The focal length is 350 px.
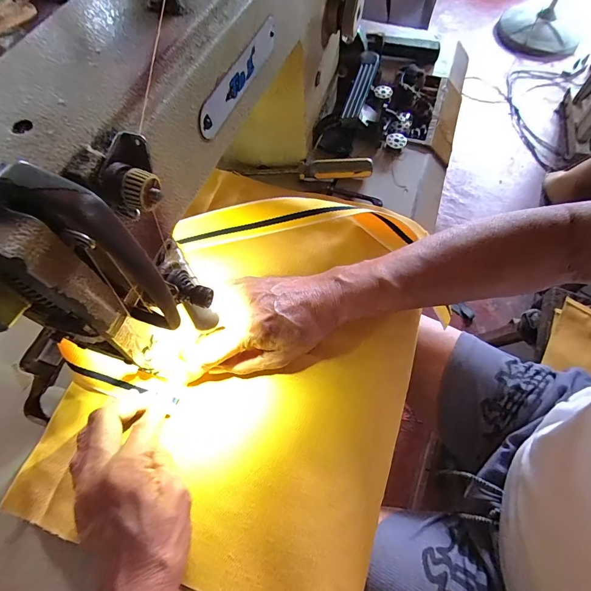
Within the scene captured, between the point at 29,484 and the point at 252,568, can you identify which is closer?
the point at 252,568

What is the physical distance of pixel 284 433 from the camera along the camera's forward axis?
0.946 feet

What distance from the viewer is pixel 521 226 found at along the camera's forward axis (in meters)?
0.306

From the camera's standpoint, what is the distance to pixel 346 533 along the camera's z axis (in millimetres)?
262

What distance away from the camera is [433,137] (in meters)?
0.446

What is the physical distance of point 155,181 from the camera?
0.133 meters

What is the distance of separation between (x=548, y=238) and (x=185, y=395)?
0.334 metres

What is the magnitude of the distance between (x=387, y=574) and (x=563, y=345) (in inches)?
19.75

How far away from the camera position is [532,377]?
1.504 ft

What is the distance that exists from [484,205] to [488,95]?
0.706 meters

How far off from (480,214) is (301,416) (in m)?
1.374

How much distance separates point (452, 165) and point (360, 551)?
1566 mm

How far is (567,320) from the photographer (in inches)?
25.42

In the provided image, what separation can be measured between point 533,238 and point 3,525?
47.6 cm

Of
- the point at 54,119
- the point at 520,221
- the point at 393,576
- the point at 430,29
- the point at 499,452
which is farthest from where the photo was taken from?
the point at 430,29

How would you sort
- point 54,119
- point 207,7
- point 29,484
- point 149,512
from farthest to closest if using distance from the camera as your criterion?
1. point 29,484
2. point 149,512
3. point 207,7
4. point 54,119

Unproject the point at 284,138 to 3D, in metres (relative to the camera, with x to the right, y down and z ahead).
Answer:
(-0.013, -0.177, 0.396)

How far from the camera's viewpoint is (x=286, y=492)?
26.3cm

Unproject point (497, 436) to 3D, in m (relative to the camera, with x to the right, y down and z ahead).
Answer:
(0.258, 0.181, 0.447)

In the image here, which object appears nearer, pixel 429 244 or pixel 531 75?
pixel 429 244

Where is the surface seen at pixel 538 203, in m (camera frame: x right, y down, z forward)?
(1.030, -0.391, 1.482)

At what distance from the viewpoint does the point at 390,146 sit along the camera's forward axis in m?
0.435

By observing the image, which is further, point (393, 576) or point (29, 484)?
point (393, 576)
